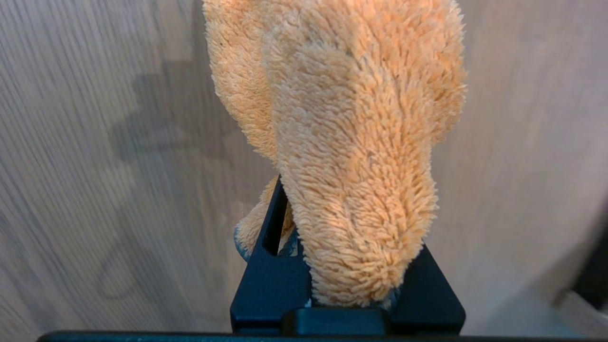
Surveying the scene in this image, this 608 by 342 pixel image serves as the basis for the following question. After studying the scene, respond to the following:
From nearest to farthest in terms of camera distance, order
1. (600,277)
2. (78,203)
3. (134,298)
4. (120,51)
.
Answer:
(120,51) < (78,203) < (134,298) < (600,277)

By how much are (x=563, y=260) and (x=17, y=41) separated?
2.404 feet

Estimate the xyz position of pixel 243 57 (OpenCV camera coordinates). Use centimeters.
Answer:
(-1.8, -3.4, 9.0)

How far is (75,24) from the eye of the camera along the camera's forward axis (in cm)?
20.7

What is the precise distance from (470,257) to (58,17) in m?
0.51

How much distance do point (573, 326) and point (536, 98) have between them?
0.49 m

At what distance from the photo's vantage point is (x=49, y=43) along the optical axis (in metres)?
0.21

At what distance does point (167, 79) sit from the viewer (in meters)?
0.23

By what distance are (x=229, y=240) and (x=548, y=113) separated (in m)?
0.38

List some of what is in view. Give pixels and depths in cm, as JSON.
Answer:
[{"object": "floor", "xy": [95, 166], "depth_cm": 25.4}, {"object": "cloth", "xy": [351, 156], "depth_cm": 6.7}]

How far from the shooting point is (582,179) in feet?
1.35

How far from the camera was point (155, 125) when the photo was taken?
248 mm

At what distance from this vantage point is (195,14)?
8.59 inches

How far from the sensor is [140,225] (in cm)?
28.8

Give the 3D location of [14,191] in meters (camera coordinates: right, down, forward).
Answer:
(-0.242, 0.016, 0.250)

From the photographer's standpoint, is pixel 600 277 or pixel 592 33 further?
pixel 600 277

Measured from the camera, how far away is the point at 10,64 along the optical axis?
0.21 m

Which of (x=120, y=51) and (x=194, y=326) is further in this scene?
(x=194, y=326)
